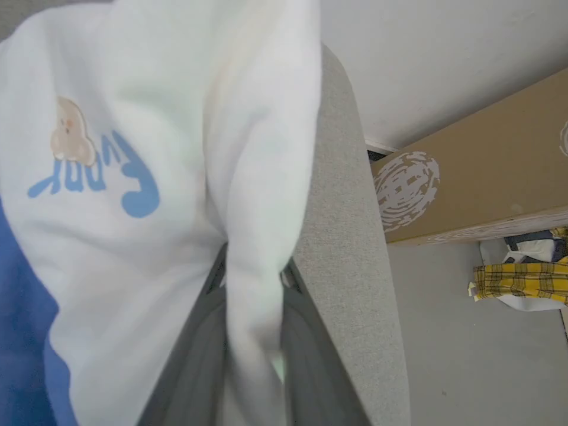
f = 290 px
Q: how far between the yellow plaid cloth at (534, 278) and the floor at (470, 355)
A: The distance from the yellow plaid cloth at (534, 278) to the floor at (470, 355) is 32.1 cm.
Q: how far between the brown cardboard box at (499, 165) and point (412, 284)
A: The distance from the brown cardboard box at (499, 165) to point (412, 284) is 46.0 cm.
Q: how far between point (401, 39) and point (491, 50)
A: The distance from point (401, 39) to point (491, 50) is 19.4 cm.
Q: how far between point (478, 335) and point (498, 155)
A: The distance from point (478, 335) to point (498, 155) is 73.5 cm.
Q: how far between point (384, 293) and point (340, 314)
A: The distance from point (384, 293) to point (340, 314) is 7.4 cm.
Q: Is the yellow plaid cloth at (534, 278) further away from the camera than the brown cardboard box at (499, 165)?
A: Yes.
